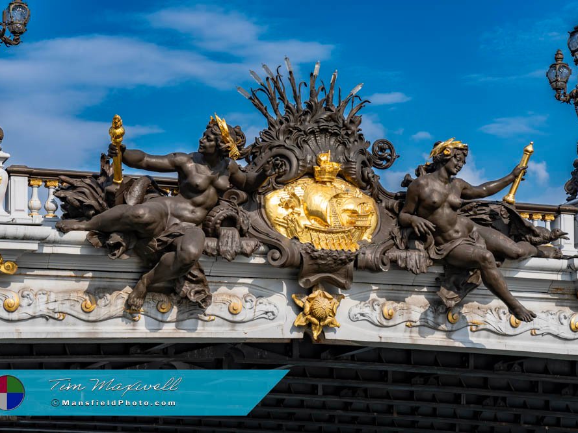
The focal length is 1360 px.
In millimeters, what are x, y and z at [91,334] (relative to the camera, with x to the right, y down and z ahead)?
(-3507, 2088, 24226)

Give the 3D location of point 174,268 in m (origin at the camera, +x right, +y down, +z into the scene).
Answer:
(-1.98, 0.90, 23.66)

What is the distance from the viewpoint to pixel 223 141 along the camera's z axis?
78.5 feet

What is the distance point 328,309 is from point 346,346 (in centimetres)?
308

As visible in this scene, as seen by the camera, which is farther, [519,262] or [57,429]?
[57,429]

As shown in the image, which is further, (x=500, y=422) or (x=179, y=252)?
(x=500, y=422)

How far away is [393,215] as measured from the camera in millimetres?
26058

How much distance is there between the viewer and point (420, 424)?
35.3 metres

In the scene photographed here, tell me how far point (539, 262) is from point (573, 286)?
1.08m

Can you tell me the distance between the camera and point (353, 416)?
34965mm

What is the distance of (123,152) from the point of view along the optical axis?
2357 centimetres

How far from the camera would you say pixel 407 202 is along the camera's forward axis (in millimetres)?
25823

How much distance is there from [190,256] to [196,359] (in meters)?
4.37

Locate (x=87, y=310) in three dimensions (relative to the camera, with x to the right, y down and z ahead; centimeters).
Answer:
(-356, 167, 2412)

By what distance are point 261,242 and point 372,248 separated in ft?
6.92

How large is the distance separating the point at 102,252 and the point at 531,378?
36.2ft

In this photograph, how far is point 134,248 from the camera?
24147 mm

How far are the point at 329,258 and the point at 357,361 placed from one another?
471 cm

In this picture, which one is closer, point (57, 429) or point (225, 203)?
point (225, 203)

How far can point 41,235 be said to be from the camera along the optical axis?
23.3m

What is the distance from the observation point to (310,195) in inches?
1001
